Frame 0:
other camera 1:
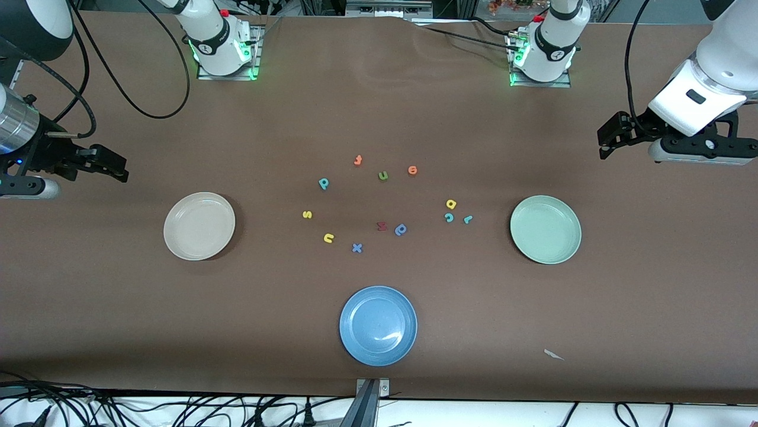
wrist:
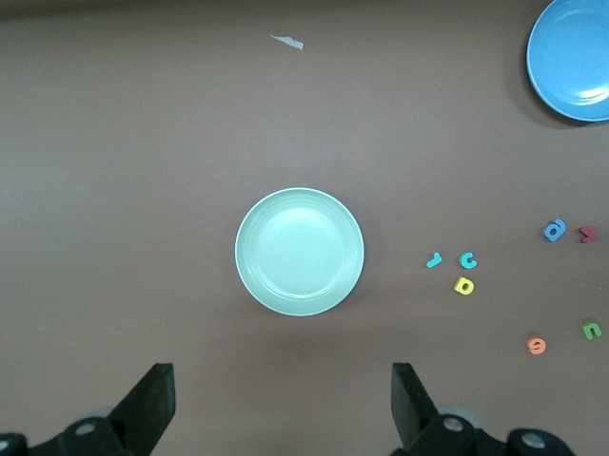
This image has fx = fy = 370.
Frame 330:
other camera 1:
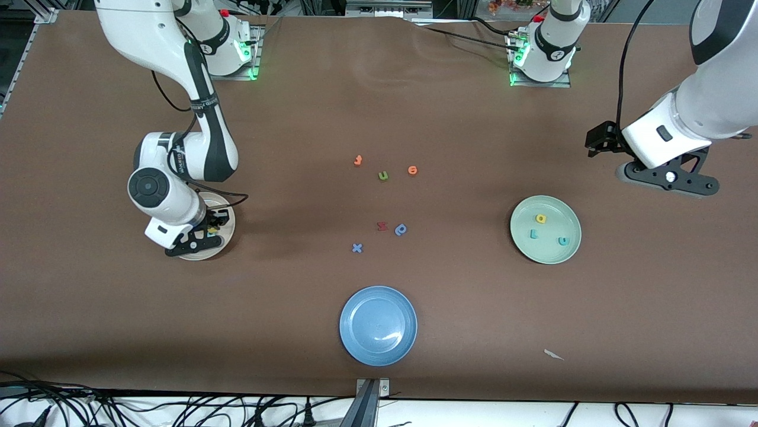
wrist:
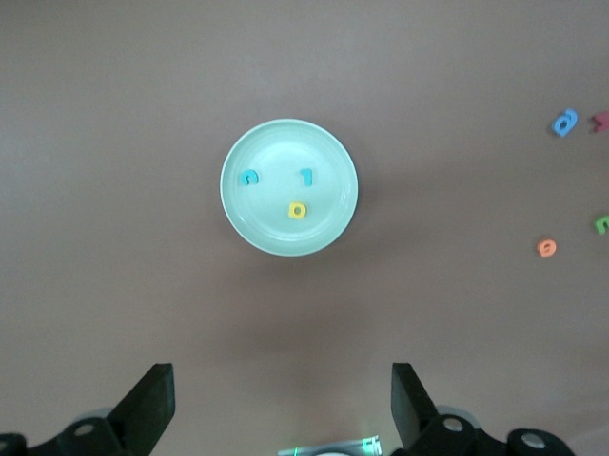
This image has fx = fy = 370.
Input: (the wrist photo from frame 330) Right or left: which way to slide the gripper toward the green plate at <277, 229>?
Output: Left.
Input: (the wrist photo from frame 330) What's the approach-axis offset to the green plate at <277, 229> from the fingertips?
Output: Approximately 15.8 inches.
